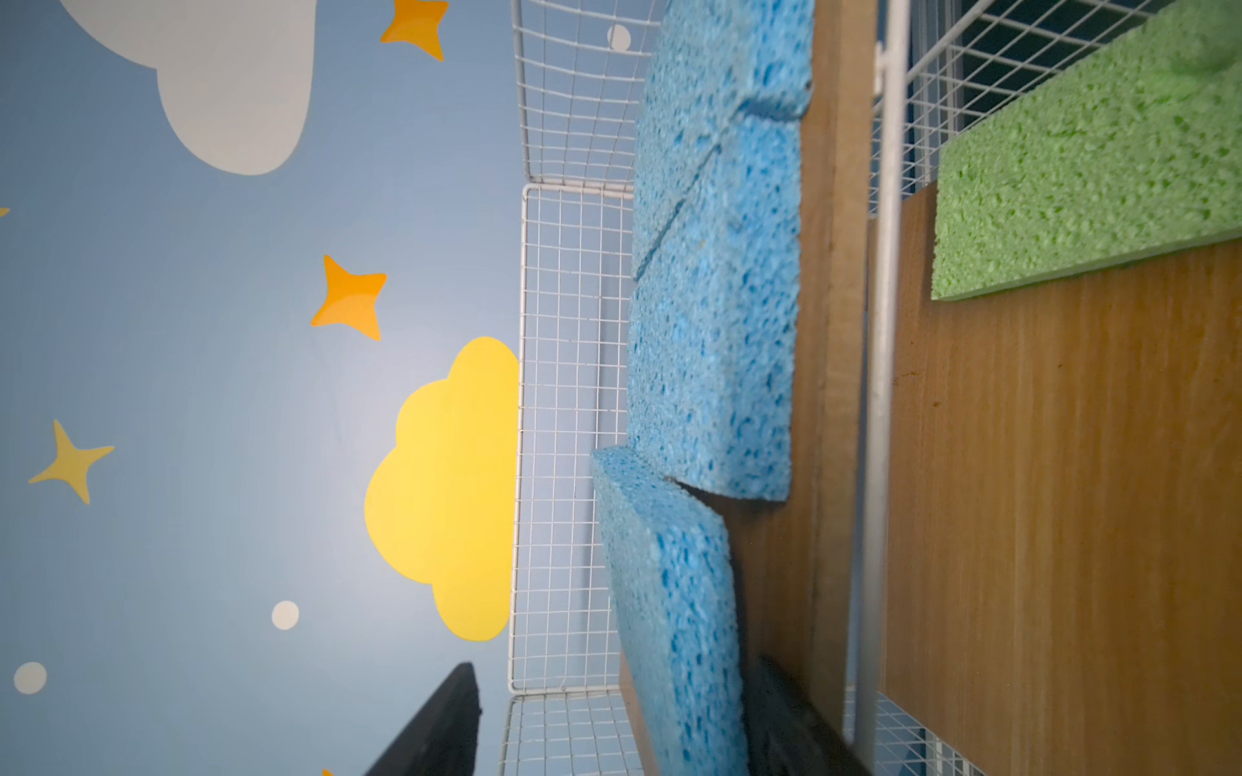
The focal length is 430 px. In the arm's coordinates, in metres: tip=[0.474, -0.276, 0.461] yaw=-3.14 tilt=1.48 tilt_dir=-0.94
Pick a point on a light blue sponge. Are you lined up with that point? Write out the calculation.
Light blue sponge: at (731, 63)
Where the gripper would land, going straight down: (663, 684)
Gap right in the image ≈ 0.061 m
Gap up in the image ≈ 0.112 m
Image right, in the arm's axes = (cos(yaw), sin(yaw)) = (cos(-3.14), sin(-3.14)) = (-1.000, -0.002)
Image up, in the arm's axes = (-sin(yaw), cos(yaw)) = (0.002, -1.000)
Move = gap right × image right + gap up × image up = 0.061 × (-1.000, -0.002) + 0.112 × (0.002, -1.000) = (-0.061, -0.112) m
Goal = tip + move = (0.474, -0.276) + (-0.061, -0.112) = (0.413, -0.388) m
Length of the move = √((-0.061)² + (-0.112)²) = 0.128 m
Lined up (within 0.02 m)? 0.128 ≥ 0.02, so no
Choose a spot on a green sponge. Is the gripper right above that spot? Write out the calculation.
Green sponge: at (1097, 176)
Where the gripper would land, going straight down: (663, 684)
Gap right in the image ≈ 0.036 m
Gap up in the image ≈ 0.149 m
Image right, in the arm's axes = (cos(yaw), sin(yaw)) = (cos(-3.14), sin(-3.14)) = (-1.000, -0.002)
Image up, in the arm's axes = (-sin(yaw), cos(yaw)) = (0.002, -1.000)
Move = gap right × image right + gap up × image up = 0.036 × (-1.000, -0.002) + 0.149 × (0.002, -1.000) = (-0.036, -0.149) m
Goal = tip + move = (0.474, -0.276) + (-0.036, -0.149) = (0.438, -0.425) m
Length of the move = √((-0.036)² + (-0.149)²) = 0.153 m
Lined up (within 0.02 m)? 0.153 ≥ 0.02, so no
